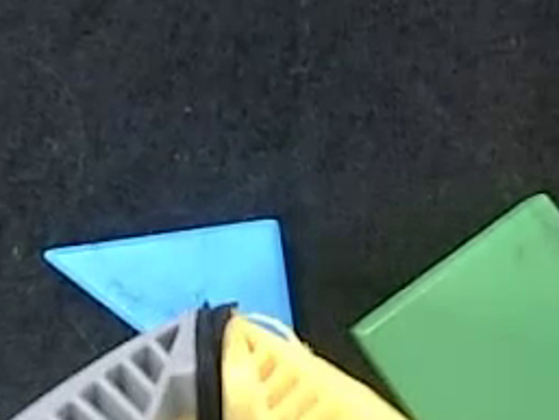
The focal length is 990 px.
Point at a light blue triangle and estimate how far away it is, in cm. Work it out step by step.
Pixel: (177, 275)
Endpoints: (93, 296), (285, 270)
Apparent size = sqrt((285 - 93)^2 + (296 - 270)^2) = 194 px
Actual size: about 2.8 cm
Depth = focal length * actual size / apparent size = 990 * 2.8 / 194 = 14.3 cm
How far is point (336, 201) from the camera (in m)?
0.150
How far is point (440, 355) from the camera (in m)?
0.140
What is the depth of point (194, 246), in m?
0.142
